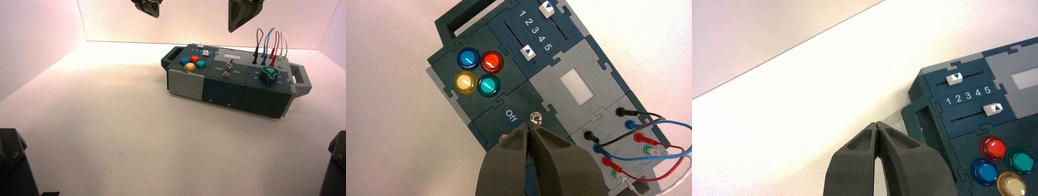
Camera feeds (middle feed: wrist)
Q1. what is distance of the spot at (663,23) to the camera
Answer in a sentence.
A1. From where the picture was taken, the spot at (663,23) is about 31.7 cm away.

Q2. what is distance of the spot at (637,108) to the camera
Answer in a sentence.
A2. From where the picture was taken, the spot at (637,108) is about 24.1 cm away.

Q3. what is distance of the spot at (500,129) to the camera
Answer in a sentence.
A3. From where the picture was taken, the spot at (500,129) is about 24.4 cm away.

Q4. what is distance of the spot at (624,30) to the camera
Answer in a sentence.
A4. From where the picture was taken, the spot at (624,30) is about 32.0 cm away.

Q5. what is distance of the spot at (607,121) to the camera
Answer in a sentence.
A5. From where the picture was taken, the spot at (607,121) is about 24.3 cm away.

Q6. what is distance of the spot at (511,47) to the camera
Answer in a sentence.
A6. From where the picture was taken, the spot at (511,47) is about 24.3 cm away.

